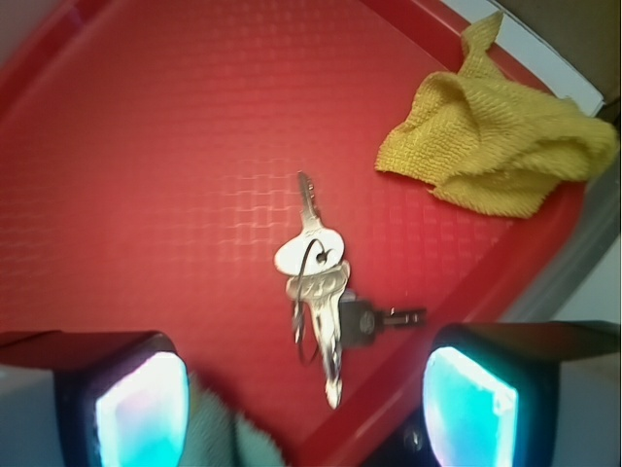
The segment joining the surface at <519, 136> and the surface at <464, 180> has a length of 3.0 centimetres.
The surface at <464, 180> lies at roughly 14.2 centimetres from the camera.
Looking through the camera, the surface at <67, 319> is about 17.0 centimetres away.
The estimated depth of the surface at <99, 149> from the camera is 18.1 centimetres.
Weighing the surface at <461, 190> against the surface at <519, 136> for camera distance, the nearer is the surface at <519, 136>.
Relative to the camera, the surface at <133, 138> sits at a depth of 17.9 centimetres.
The distance from the camera to the surface at <155, 251> comes out to 17.0 centimetres.
